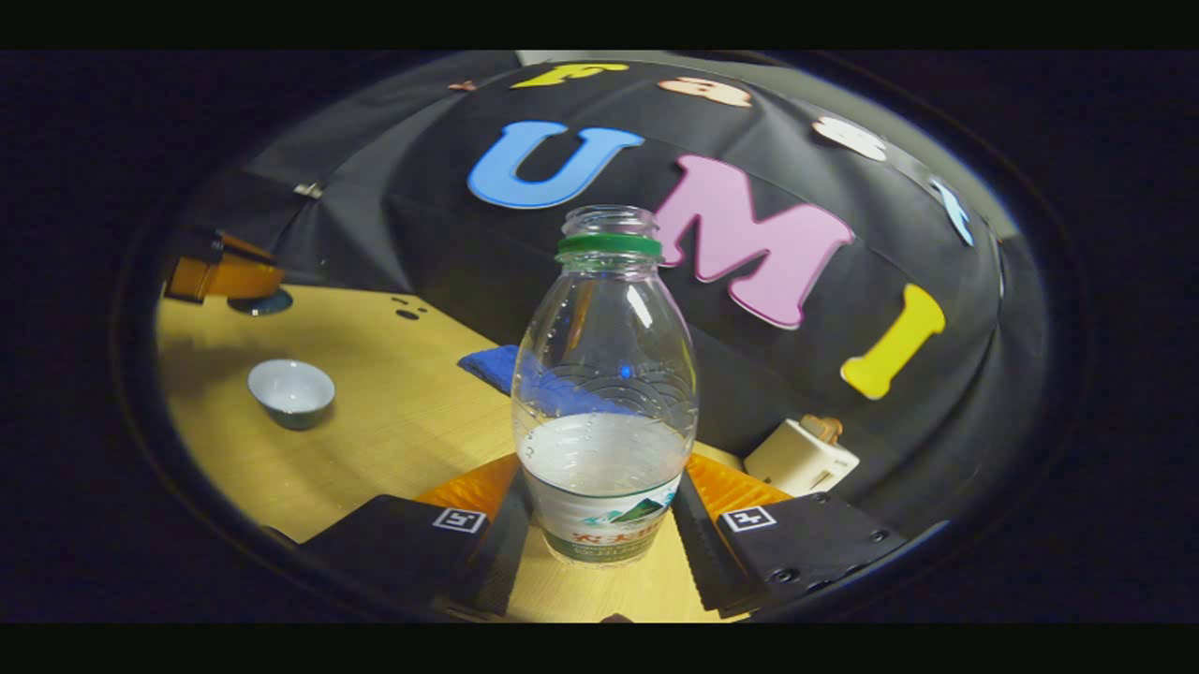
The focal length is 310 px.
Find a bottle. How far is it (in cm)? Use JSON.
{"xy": [605, 387], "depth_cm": 9.0}
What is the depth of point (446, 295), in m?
0.647
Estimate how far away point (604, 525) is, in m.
0.101
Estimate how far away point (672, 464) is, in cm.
10.0
